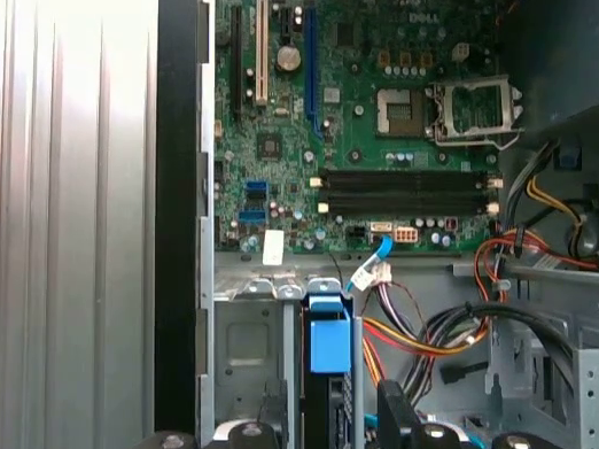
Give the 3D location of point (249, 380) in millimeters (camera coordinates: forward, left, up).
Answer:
(383, 42, -132)

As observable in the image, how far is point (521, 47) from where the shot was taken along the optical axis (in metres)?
0.363

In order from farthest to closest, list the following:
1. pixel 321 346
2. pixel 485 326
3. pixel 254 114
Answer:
pixel 254 114
pixel 485 326
pixel 321 346

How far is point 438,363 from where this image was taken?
1.291 ft

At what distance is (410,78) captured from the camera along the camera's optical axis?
15.20 inches

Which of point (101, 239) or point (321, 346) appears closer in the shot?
point (321, 346)

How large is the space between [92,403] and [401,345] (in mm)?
261

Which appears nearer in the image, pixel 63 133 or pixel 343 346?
pixel 343 346

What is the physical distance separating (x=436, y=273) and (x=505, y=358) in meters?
0.087

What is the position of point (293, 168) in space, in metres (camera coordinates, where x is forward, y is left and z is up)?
(0.378, 0.005, 0.047)

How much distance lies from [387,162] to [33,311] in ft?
1.056

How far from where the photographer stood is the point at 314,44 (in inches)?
15.01

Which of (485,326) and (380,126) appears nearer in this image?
(485,326)

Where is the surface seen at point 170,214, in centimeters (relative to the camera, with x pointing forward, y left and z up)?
(21.6, 6.1, 0.5)

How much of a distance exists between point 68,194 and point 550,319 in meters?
0.389

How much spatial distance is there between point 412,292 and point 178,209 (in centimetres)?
24.2

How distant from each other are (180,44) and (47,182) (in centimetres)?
23.5

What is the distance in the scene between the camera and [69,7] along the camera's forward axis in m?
0.389

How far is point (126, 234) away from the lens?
0.387 m

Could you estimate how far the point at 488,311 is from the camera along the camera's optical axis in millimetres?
335

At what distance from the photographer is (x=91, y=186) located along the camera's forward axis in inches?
15.22

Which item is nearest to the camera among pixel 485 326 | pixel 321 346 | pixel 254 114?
pixel 321 346

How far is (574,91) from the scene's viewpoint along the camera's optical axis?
0.987 ft
